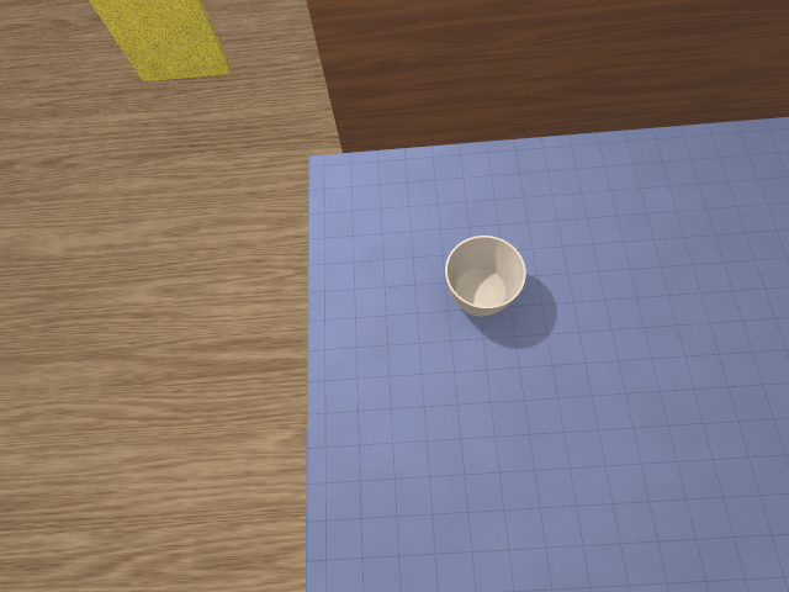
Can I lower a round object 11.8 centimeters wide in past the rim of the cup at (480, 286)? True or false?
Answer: false
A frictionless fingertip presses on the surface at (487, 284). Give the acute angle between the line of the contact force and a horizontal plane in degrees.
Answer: ~90 deg
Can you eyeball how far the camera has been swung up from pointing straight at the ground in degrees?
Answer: ~22 deg
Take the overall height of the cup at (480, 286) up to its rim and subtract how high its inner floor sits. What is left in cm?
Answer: ~5.3 centimeters
